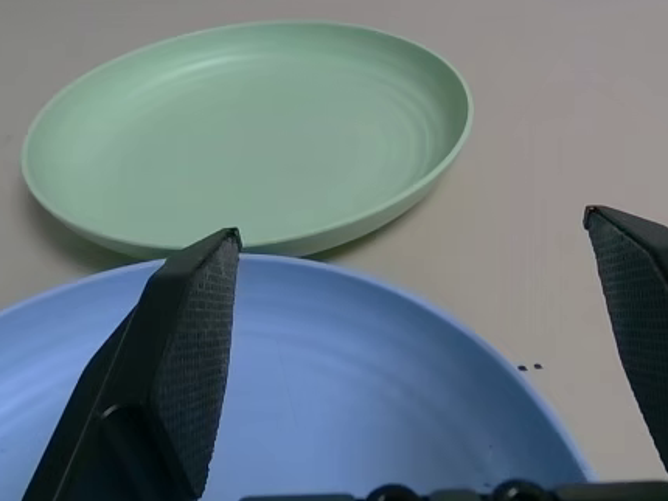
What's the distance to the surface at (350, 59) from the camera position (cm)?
33.3
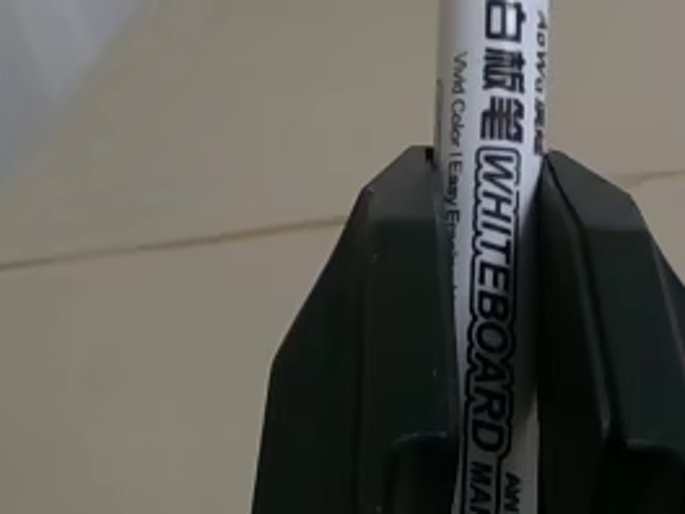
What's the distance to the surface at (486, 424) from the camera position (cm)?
11.3
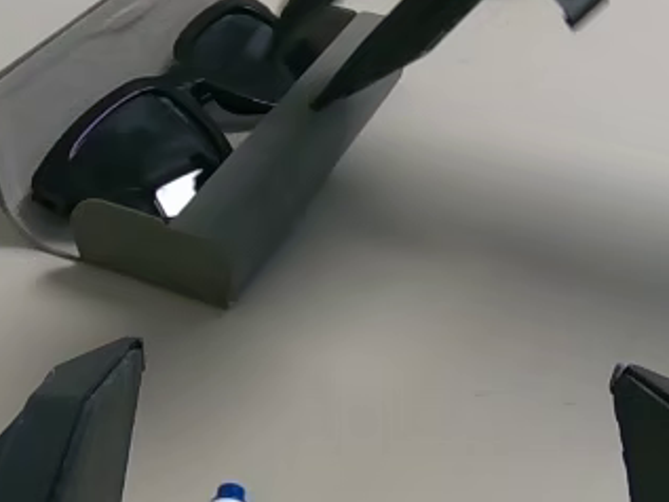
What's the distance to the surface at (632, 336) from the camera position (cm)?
25.4
